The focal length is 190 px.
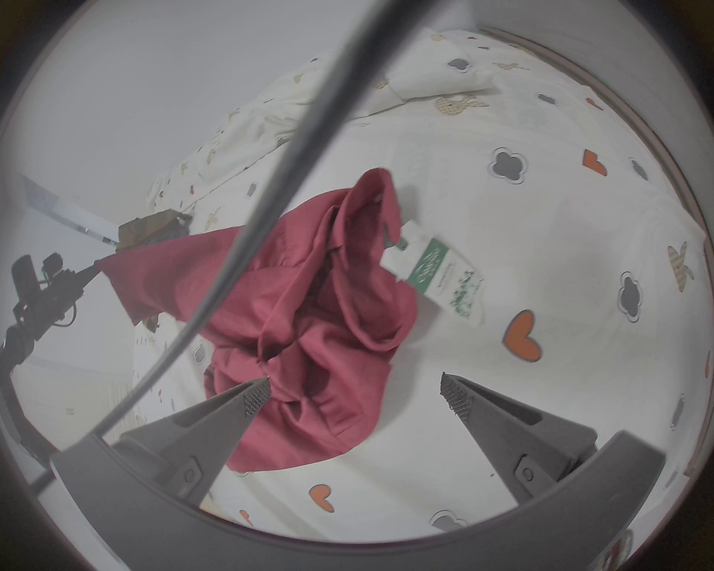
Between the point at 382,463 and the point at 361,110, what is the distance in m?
0.500

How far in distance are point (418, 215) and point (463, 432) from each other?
0.700 ft

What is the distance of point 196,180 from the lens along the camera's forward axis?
588 mm

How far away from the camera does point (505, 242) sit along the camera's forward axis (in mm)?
153

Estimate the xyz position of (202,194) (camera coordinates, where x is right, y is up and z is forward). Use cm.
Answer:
(-56.9, 33.7, 55.5)

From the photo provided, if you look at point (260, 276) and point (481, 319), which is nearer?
point (481, 319)

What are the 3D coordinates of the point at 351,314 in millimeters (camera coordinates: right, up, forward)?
(-4, -24, 160)

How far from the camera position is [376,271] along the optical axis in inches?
7.30

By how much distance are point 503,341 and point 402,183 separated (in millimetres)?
201

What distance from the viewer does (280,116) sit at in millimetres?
329

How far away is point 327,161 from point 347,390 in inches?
12.86

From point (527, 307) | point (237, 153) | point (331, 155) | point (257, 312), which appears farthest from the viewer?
point (237, 153)

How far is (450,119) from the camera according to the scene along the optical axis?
0.698 ft

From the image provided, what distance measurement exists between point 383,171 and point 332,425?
0.779 feet

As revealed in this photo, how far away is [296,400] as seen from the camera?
164 millimetres

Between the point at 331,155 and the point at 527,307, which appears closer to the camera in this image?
the point at 527,307

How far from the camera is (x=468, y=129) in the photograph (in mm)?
197

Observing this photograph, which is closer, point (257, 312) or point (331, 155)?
point (257, 312)

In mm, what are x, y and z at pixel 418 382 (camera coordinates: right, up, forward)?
(54, -85, 155)

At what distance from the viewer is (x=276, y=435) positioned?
0.457ft

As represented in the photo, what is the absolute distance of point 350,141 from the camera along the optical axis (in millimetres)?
278

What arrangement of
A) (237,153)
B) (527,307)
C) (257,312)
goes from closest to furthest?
1. (527,307)
2. (257,312)
3. (237,153)

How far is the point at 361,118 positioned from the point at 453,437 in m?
0.468
